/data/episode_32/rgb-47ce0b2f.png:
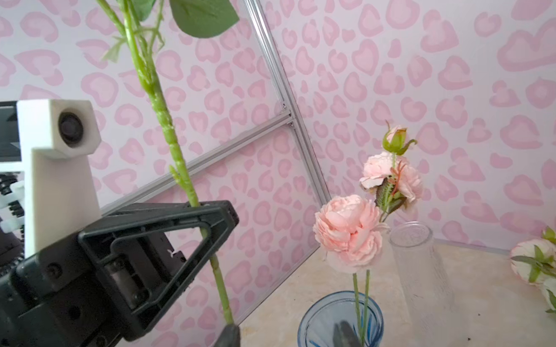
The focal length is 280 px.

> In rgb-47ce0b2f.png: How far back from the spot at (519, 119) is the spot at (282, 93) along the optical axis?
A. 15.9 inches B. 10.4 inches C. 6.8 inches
A
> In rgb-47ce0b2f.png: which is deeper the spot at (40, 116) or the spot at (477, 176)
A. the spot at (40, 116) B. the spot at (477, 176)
B
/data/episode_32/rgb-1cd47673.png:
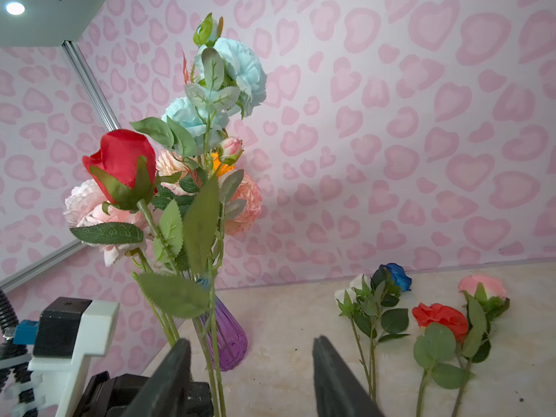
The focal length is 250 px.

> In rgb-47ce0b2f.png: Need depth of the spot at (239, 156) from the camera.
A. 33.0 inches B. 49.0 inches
A
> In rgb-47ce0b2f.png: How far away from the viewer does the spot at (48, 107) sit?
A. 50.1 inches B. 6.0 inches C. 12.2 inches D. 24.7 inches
B
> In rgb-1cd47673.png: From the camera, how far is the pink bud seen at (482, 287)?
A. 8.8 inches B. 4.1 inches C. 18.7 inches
C
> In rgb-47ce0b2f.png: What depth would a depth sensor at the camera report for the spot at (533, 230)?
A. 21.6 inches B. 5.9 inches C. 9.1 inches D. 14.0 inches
A
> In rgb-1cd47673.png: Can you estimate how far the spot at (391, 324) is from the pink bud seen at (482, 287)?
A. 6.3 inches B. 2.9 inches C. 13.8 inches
A
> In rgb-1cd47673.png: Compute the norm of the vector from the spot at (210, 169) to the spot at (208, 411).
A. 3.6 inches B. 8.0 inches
B
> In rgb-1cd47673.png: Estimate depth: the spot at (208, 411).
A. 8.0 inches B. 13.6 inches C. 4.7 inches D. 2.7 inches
A
